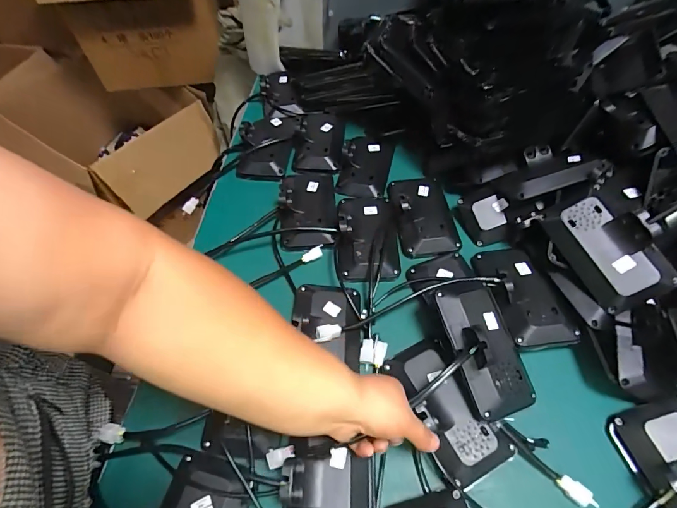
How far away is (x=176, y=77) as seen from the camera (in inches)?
53.33

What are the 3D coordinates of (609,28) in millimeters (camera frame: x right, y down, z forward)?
(435, -362, 591)

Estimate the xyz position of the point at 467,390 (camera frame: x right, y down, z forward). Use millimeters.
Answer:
(151, 160, 431)

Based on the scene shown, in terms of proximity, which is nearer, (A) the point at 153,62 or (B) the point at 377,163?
(B) the point at 377,163

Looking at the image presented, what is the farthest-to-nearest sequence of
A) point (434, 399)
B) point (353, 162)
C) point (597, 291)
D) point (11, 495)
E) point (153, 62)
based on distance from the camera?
point (153, 62), point (353, 162), point (597, 291), point (434, 399), point (11, 495)

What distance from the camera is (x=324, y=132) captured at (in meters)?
0.728

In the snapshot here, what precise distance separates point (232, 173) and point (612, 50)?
0.677 m

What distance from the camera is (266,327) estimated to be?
0.970 ft

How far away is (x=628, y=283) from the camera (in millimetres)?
449

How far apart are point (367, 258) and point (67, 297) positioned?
0.401 meters

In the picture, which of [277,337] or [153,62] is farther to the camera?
[153,62]

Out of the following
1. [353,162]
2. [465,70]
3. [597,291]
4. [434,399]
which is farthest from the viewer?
[353,162]

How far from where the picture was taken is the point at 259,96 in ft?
2.703

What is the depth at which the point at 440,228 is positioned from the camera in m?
0.585

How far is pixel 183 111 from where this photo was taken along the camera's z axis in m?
1.365

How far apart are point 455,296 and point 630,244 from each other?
22.3cm

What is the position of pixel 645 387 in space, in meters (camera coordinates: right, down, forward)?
(0.357, 0.155, 0.429)

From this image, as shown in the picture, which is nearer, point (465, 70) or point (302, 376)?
point (302, 376)

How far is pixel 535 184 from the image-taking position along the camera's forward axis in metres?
0.538

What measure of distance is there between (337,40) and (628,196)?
2.089ft

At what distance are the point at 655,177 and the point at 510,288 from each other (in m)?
0.247

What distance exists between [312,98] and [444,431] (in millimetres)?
664

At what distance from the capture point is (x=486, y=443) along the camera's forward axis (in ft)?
1.339
